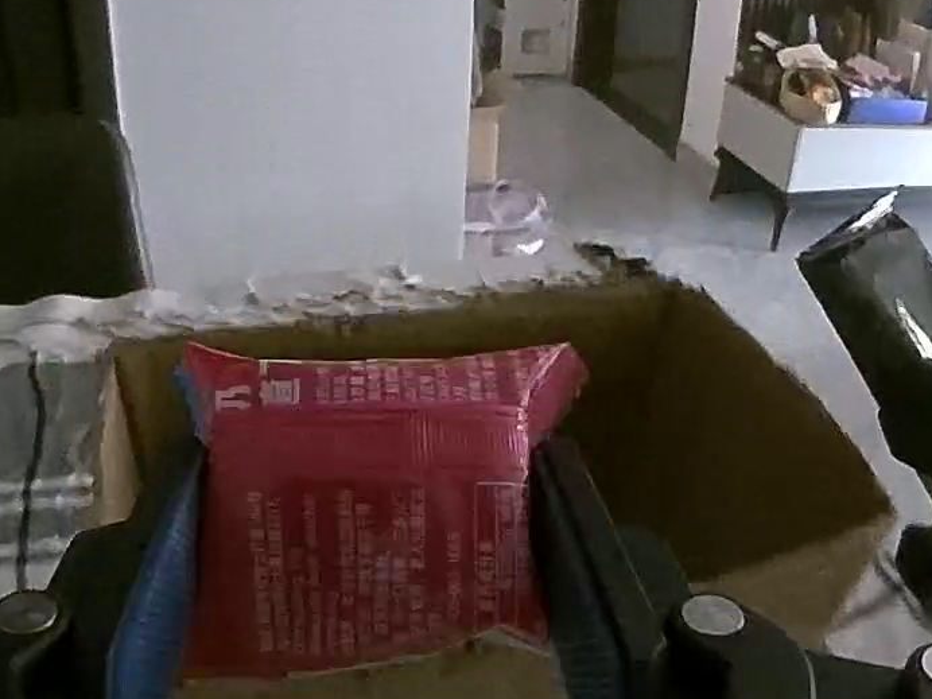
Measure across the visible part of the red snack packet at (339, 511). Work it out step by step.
Physical size: about 4.4 cm
Edge pixels: (202, 512), (526, 511)
Apparent size = sqrt((526 - 202)^2 + (512 - 511)^2) = 324 px
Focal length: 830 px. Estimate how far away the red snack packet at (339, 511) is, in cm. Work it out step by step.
Distance from the camera = focal length * physical size / apparent size = 830 * 4.4 / 324 = 11.3 cm
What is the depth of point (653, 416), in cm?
35.1
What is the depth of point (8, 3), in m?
1.332
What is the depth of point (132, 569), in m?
0.089
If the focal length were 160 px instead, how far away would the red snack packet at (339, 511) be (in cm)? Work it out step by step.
Distance from the camera = focal length * physical size / apparent size = 160 * 4.4 / 324 = 2.2 cm
